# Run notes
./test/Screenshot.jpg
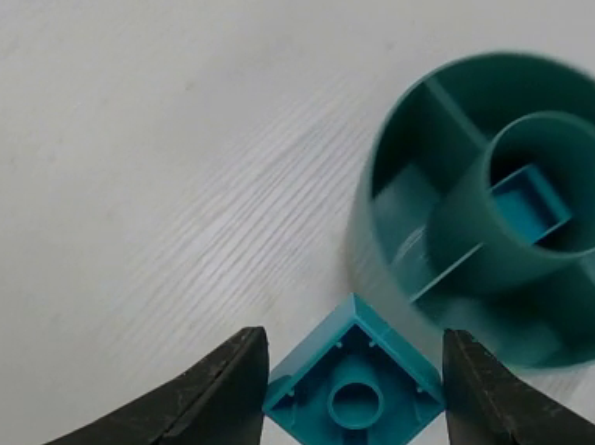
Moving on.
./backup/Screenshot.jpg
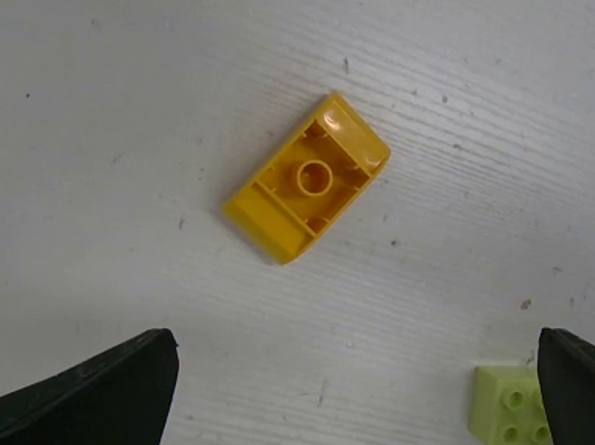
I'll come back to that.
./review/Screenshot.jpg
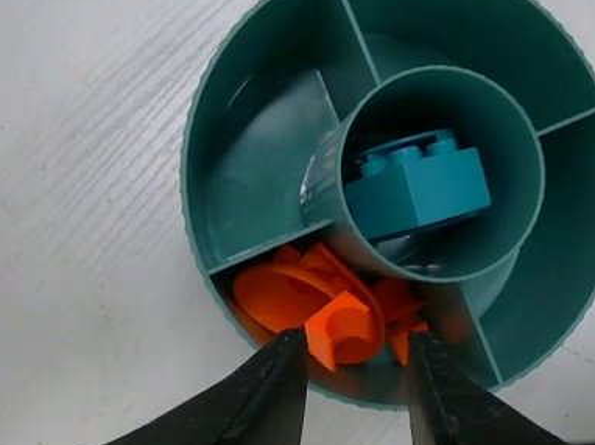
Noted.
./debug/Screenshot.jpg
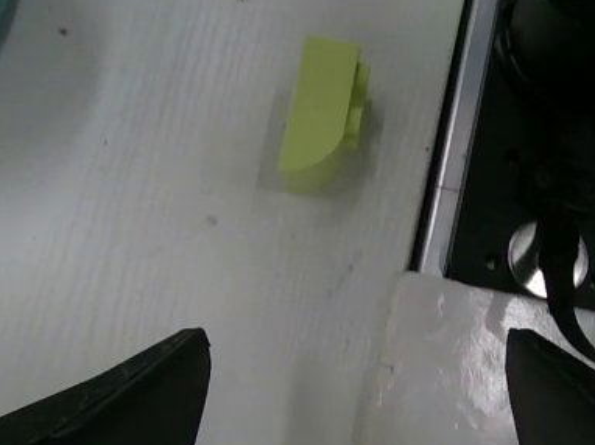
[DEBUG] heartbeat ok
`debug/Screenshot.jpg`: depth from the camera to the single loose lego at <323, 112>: Approx. 20.9 centimetres
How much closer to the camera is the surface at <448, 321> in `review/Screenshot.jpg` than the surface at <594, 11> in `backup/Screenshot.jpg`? 4.5 centimetres
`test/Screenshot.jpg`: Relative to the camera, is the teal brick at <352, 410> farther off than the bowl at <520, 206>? No
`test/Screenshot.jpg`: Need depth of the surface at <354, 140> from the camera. Approx. 36.5 centimetres
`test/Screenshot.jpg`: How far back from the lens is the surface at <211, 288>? Approx. 33.4 centimetres
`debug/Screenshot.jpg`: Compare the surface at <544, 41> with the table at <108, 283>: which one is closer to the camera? The surface at <544, 41>
